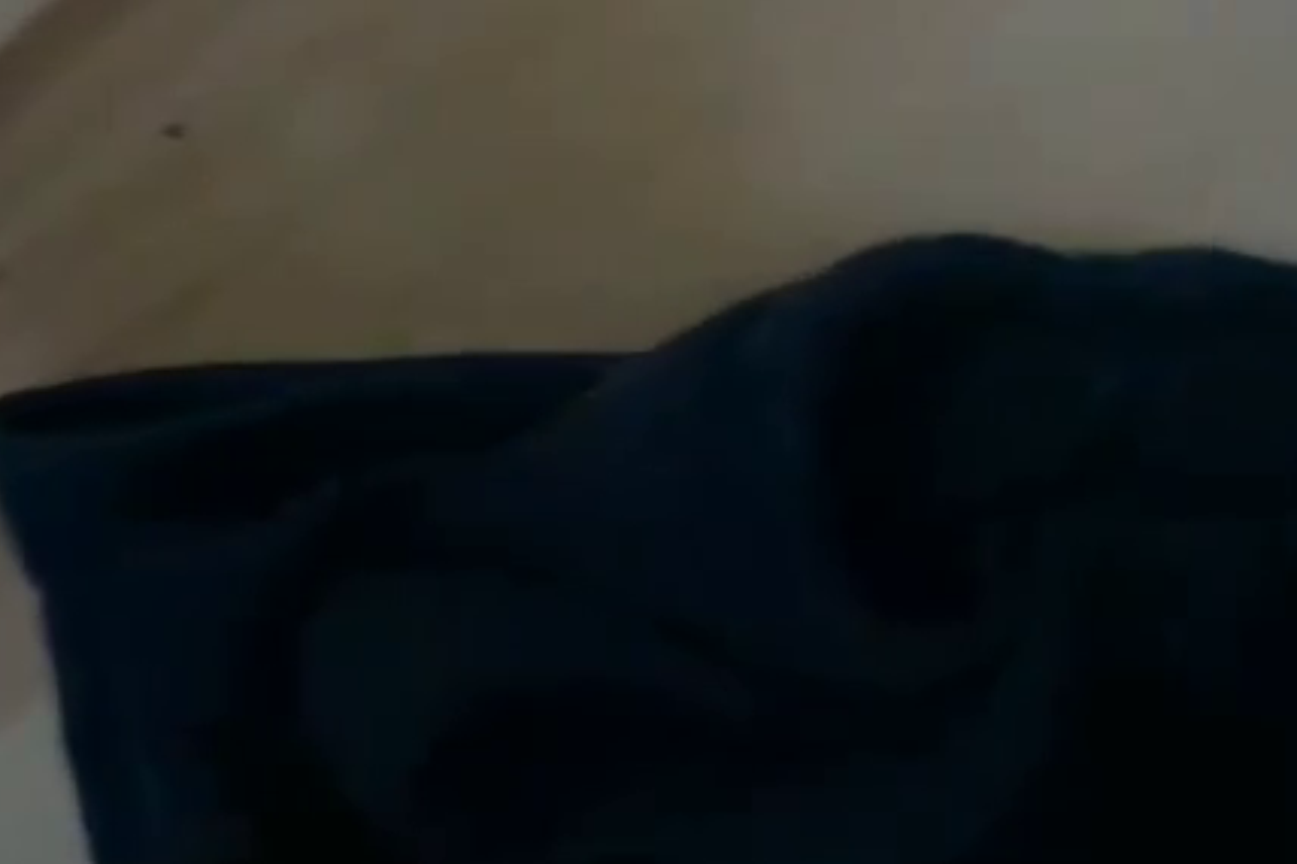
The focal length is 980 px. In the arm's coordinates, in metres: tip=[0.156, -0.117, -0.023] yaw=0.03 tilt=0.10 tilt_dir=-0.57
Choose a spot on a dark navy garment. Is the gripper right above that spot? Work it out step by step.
Dark navy garment: at (919, 683)
Where the gripper would land: (753, 714)
Gap right in the image ≈ 0.011 m
Gap up in the image ≈ 0.016 m
Image right, in the arm's axes = (cos(yaw), sin(yaw)) = (cos(0.03), sin(0.03)) = (1.000, 0.030)
Image up, in the arm's axes = (-sin(yaw), cos(yaw)) = (-0.030, 1.000)
Move = gap right · image right + gap up · image up = 0.011 · (1.000, 0.030) + 0.016 · (-0.030, 1.000) = (0.011, 0.016) m
Goal = tip + move = (0.156, -0.117) + (0.011, 0.016) = (0.167, -0.101) m
Distance to move = √(0.011² + 0.016²) = 0.019 m
Lined up (within 0.02 m)? 0.019 < 0.02, so yes
